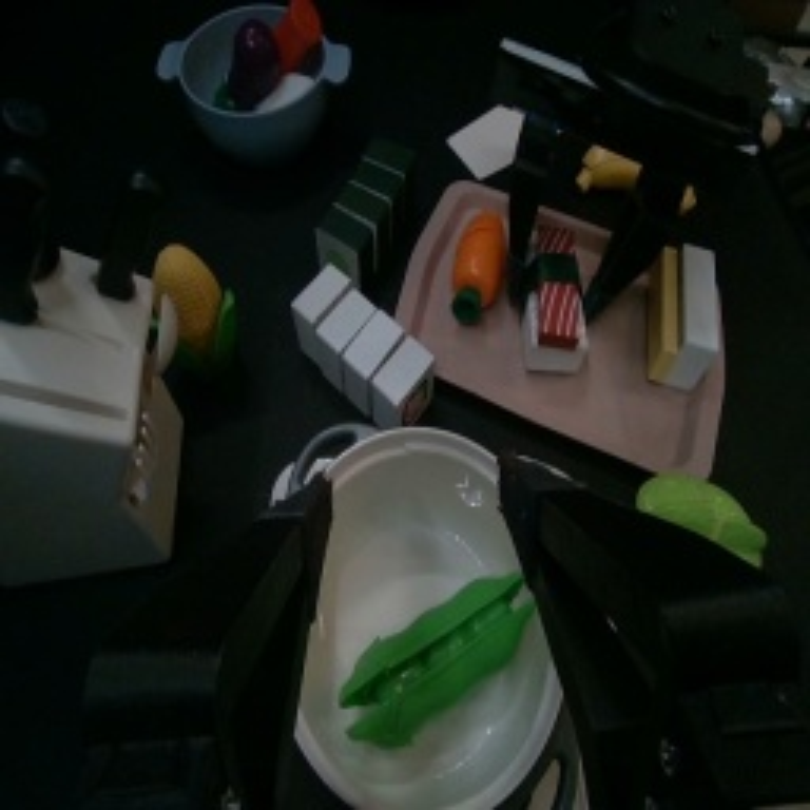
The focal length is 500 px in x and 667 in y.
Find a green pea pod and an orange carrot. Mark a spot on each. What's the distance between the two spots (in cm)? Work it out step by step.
Green pea pod: pixel (450, 647), depth ≈ 23.4 cm
Orange carrot: pixel (479, 267), depth ≈ 33.6 cm
Difference in the image plane ≈ 15.9 cm
Depth difference = 33.6 - 23.4 = 10.2 cm
Distance = √(difference in the image plane² + depth difference²) = √(15.9² + 10.2²) = 18.9 cm
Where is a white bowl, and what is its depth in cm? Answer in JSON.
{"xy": [419, 520], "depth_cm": 27.9}
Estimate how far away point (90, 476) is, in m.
0.226
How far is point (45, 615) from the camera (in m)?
0.279
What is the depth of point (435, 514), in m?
0.277
